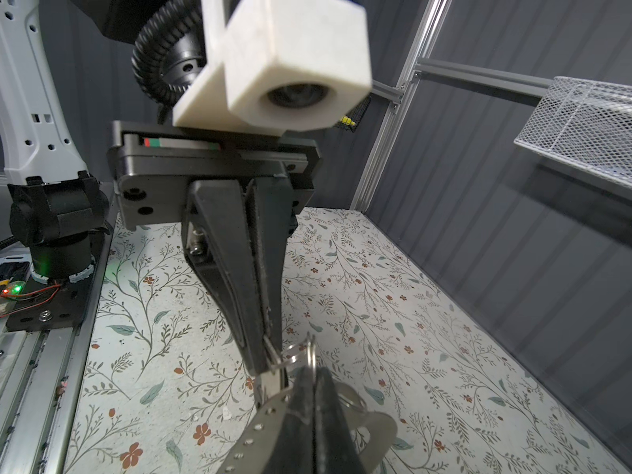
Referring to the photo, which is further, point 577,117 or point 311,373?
point 577,117

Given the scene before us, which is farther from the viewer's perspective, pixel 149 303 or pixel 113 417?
pixel 149 303

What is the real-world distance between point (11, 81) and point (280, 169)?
356mm

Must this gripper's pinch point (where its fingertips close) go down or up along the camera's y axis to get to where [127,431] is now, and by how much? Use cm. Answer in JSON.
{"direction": "down", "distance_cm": 13.9}

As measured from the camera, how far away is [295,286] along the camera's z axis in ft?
1.75

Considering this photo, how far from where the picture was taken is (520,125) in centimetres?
57.6

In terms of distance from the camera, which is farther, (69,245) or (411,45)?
(411,45)

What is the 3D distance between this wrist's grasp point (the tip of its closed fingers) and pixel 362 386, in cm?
35.1

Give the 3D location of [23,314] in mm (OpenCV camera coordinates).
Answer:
(-363, 90, 330)

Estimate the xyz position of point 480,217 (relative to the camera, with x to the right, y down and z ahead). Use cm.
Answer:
(40.3, -4.5, 65.1)

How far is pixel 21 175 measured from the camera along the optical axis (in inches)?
11.69

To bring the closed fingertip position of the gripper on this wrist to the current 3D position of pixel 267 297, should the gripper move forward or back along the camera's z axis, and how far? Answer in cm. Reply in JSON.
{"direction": "forward", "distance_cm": 2.5}

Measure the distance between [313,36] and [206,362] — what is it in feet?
1.27

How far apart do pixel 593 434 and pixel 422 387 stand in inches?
13.24

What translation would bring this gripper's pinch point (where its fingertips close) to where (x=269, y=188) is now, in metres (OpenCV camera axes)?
(-0.021, -0.070, 0.034)

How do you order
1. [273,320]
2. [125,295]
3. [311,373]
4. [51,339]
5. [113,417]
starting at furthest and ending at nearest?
[125,295] → [51,339] → [113,417] → [273,320] → [311,373]

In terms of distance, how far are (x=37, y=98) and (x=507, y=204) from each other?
811 millimetres

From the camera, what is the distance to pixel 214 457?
11.08 inches

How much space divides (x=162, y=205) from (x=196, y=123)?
3.9 centimetres

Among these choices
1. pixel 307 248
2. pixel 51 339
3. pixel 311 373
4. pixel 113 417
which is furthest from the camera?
pixel 307 248

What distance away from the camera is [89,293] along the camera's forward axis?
0.38 m

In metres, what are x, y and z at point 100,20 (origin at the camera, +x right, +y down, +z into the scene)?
(-0.133, -0.126, 0.161)

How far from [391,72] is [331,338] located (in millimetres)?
740

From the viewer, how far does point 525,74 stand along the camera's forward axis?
22.16 inches

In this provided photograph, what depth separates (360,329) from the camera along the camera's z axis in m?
0.49

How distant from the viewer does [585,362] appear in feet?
1.62

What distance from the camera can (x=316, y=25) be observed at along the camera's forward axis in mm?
64
